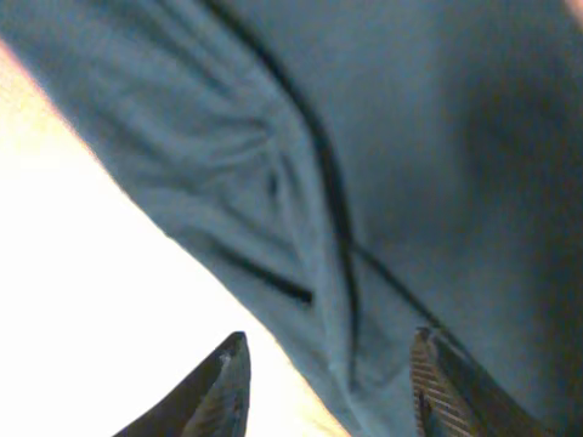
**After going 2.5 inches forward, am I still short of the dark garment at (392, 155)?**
Yes.

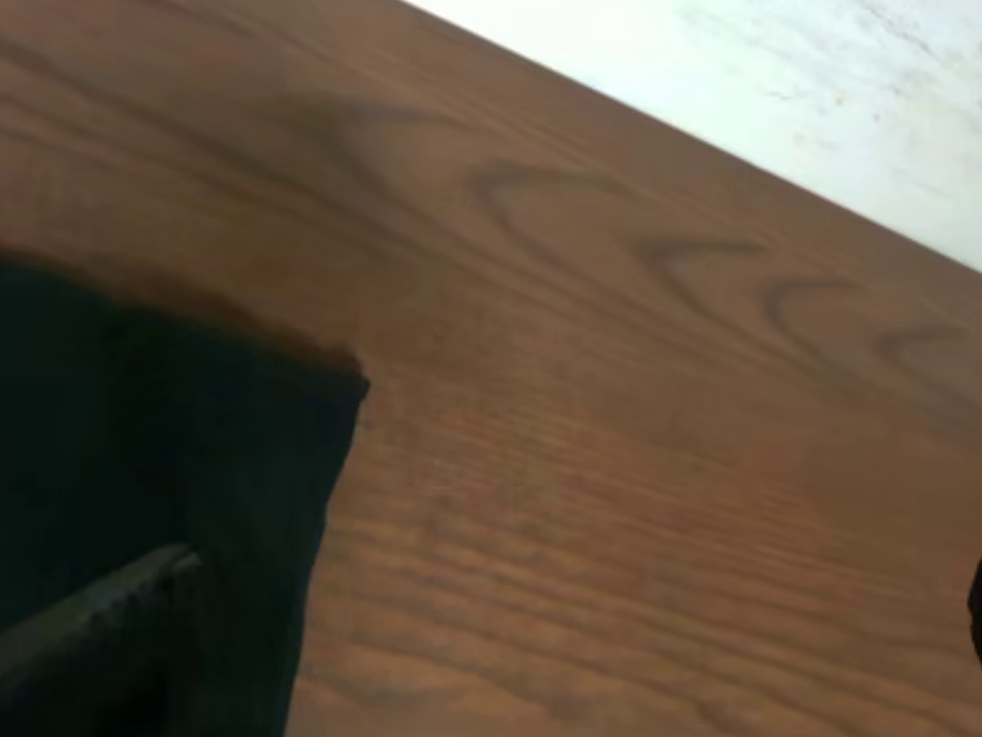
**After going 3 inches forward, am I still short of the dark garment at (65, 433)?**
Yes.

